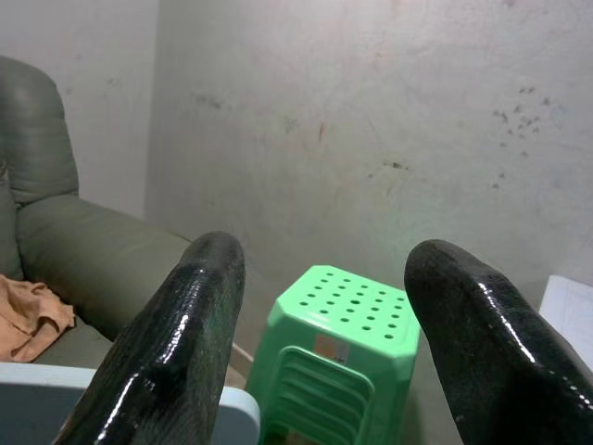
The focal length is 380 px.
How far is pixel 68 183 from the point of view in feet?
3.393

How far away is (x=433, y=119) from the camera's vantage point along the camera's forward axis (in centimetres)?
83.2

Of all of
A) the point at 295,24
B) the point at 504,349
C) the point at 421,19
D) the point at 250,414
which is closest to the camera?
the point at 504,349

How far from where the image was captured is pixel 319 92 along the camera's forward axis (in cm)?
98.3

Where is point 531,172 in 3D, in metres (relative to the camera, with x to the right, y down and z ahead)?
(0.463, -0.094, 0.742)

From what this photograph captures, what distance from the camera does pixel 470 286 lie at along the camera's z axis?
73 millimetres

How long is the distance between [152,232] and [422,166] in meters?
0.652

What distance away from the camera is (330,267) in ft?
2.830

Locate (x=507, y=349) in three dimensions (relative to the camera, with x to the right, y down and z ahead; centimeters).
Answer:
(3.4, 2.1, 6.1)

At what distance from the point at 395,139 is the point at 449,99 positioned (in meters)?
0.143

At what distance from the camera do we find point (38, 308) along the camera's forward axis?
0.741m

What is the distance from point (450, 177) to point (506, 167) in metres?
0.110

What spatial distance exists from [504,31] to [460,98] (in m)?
0.143

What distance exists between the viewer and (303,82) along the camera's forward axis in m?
1.007

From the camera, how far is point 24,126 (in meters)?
0.945

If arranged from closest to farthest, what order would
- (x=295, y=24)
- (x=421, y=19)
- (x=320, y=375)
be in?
(x=320, y=375) < (x=421, y=19) < (x=295, y=24)

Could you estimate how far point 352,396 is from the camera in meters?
0.637

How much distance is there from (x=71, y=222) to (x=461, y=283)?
1013mm

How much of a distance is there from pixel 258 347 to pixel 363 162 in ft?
1.653

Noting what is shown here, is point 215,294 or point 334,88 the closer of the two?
point 215,294

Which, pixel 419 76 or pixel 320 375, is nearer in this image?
pixel 320 375

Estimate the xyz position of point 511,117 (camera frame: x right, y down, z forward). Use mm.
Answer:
(429, -208, 750)
